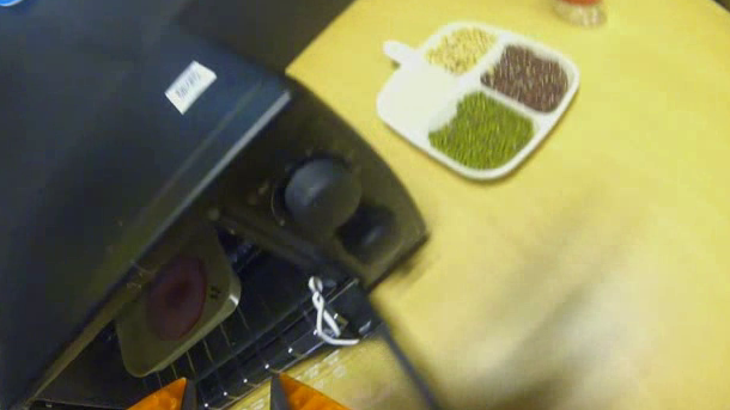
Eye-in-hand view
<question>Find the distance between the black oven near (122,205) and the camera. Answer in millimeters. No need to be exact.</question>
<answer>180 mm.</answer>
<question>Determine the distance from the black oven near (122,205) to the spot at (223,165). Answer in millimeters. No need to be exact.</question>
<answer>81 mm.</answer>
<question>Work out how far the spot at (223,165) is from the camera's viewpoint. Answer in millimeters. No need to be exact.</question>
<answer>150 mm.</answer>
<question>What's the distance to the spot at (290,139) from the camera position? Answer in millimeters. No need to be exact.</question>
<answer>162 mm.</answer>
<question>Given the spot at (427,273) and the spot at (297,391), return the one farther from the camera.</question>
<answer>The spot at (427,273).</answer>
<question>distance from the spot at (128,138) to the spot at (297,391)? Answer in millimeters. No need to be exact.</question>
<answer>205 mm.</answer>
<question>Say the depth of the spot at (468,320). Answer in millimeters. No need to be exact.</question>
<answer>264 mm.</answer>
